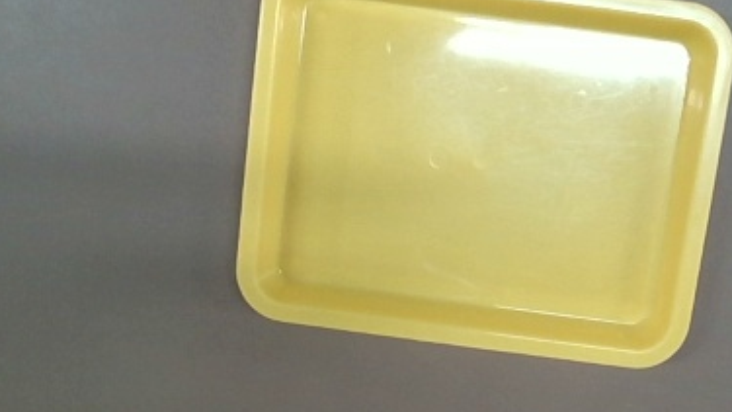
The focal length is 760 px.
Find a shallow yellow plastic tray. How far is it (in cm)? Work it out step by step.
Position in the image: (481, 164)
Edge pixels: (251, 132), (712, 191)
Size in pixels = √((712 - 251)² + (191 - 132)²) = 465 px
True size ≈ 32.9 cm
Distance = focal length × true size / size in pixels = 760 × 32.9 / 465 = 53.8 cm
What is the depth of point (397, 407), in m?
0.59
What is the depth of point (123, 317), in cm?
58.6
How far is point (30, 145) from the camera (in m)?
0.57
